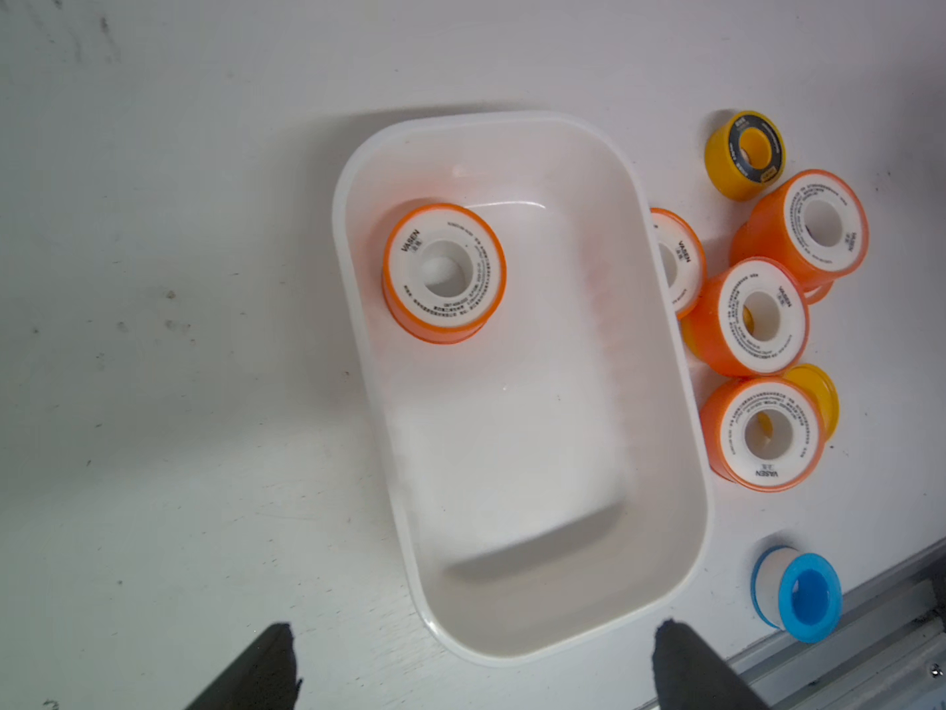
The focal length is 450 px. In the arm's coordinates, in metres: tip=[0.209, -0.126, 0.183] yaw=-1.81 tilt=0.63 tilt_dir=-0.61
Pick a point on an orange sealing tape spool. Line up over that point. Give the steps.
Orange sealing tape spool: at (442, 258)
Going straight down, the gripper lands at: (419, 521)
Gap right in the picture ≈ 0.011 m
Gap up in the picture ≈ 0.144 m
Picture right, in the arm's axes = (cos(yaw), sin(yaw)) = (cos(-1.81), sin(-1.81)) = (-0.237, -0.972)
Picture up, in the arm's axes = (-sin(yaw), cos(yaw)) = (0.972, -0.237)
Move = gap right × picture right + gap up × picture up = 0.011 × (-0.237, -0.972) + 0.144 × (0.972, -0.237) = (0.137, -0.045) m
Goal = tip + move = (0.209, -0.126) + (0.137, -0.045) = (0.346, -0.171) m
Distance to move = √(0.137² + (-0.045)²) = 0.144 m
Lined up already (within 0.02 m)? 0.144 ≥ 0.02, so no
